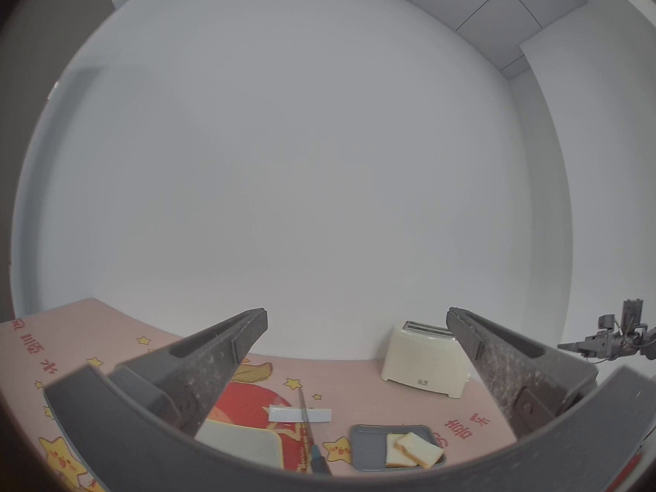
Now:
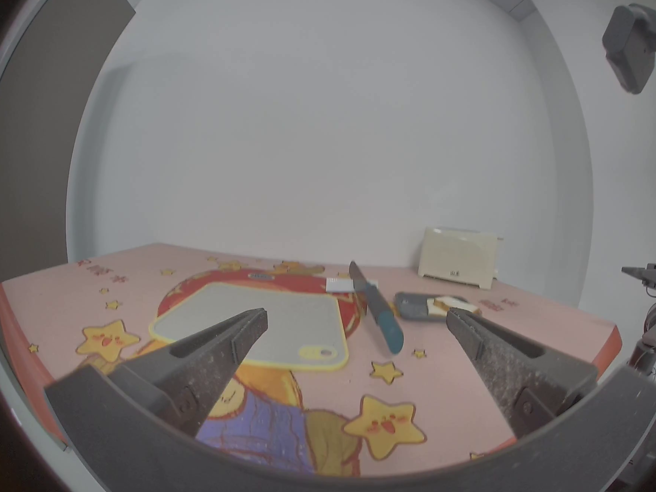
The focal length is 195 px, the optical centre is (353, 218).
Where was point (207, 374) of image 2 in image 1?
on the gripper
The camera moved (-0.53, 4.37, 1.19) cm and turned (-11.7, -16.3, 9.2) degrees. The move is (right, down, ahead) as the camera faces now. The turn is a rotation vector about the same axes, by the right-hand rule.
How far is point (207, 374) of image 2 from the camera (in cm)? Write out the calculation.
In image 1: it moves with the camera, so can't triangulate
Estimated depth ≈ 4.7 cm
